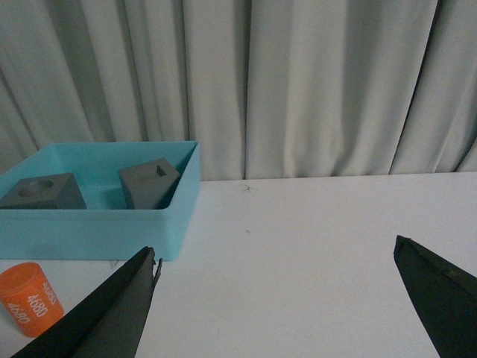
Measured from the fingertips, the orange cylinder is 349 millimeters away.
